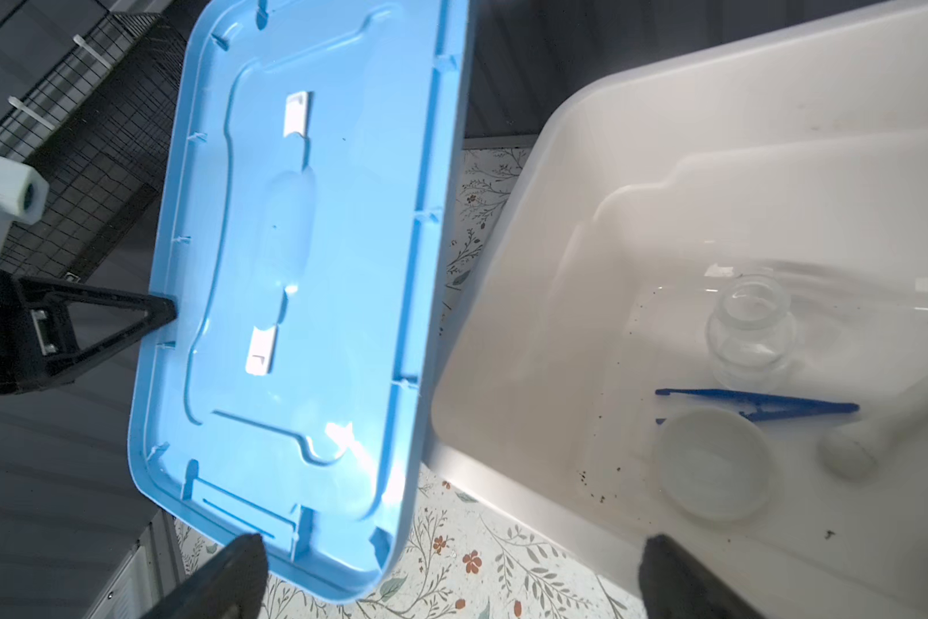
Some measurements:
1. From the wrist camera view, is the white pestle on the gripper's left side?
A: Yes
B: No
B: No
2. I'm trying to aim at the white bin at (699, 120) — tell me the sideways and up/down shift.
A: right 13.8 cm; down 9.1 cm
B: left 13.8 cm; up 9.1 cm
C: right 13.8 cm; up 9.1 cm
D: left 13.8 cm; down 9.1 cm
C: right 13.8 cm; up 9.1 cm
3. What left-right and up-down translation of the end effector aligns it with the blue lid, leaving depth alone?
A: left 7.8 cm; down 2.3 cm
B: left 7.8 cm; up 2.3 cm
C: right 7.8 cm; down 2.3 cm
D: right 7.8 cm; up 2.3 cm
B: left 7.8 cm; up 2.3 cm
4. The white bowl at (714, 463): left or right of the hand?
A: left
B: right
B: right
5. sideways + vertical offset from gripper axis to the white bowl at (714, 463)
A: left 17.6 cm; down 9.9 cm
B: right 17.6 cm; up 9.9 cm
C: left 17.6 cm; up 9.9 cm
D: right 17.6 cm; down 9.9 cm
D: right 17.6 cm; down 9.9 cm
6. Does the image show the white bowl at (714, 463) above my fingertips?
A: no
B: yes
B: yes
